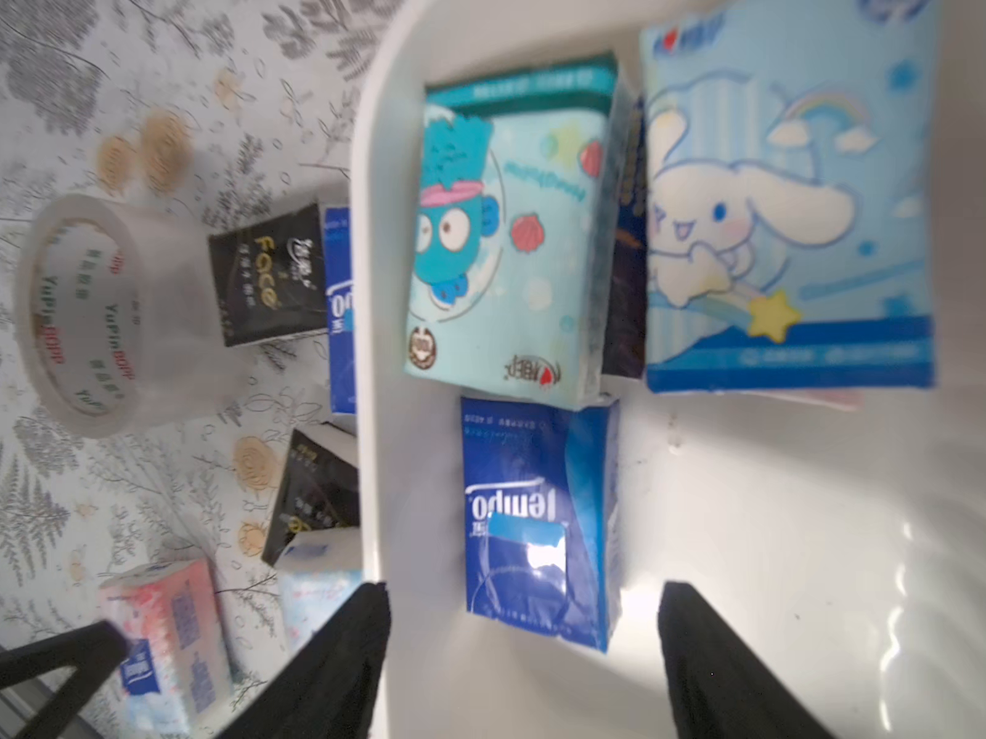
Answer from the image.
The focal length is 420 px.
If the tape roll and the black packet seen at 268,257 are sorted by x with reverse=True, which ends up last, the tape roll or the black packet seen at 268,257?
the tape roll

If the tape roll were shoved straight toward the black packet seen at 268,257, which way would it slide in the camera's view, right or left?
right

